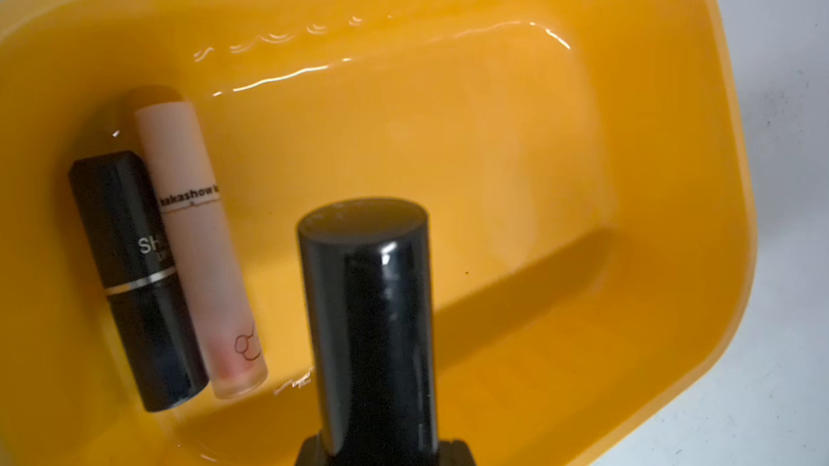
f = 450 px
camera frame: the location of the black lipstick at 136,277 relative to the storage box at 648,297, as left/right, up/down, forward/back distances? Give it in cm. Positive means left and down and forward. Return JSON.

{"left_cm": 19, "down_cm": -2, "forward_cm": -7}

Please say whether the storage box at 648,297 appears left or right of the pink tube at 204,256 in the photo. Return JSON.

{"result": "right"}

